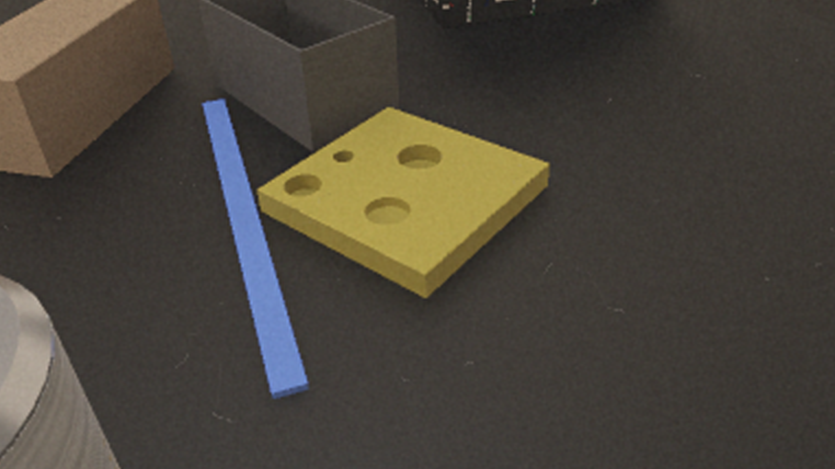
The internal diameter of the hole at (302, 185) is 19 millimeters.
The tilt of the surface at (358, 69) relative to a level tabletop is 90 degrees.
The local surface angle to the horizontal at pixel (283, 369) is 0 degrees.
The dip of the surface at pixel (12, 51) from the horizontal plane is 0 degrees.
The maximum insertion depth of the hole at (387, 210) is 5 millimeters.
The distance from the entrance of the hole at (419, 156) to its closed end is 9 millimeters.
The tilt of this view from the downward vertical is 51 degrees.
